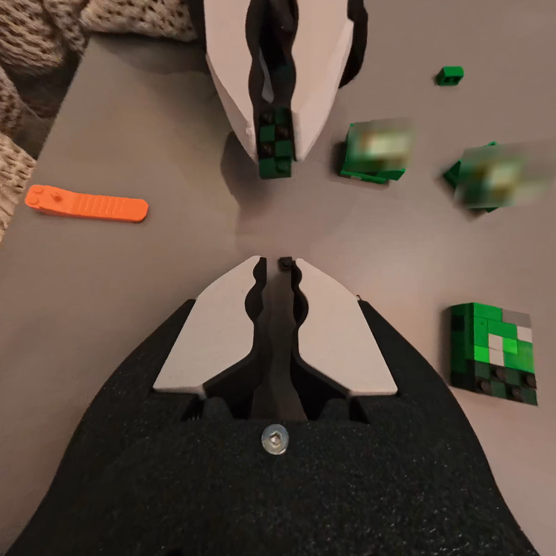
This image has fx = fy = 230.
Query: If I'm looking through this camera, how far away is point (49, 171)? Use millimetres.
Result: 165 mm
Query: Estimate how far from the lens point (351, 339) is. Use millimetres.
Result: 78 mm
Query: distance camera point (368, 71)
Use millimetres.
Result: 197 mm
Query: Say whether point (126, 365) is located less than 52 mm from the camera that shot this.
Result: No
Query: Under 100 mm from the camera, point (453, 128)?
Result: No
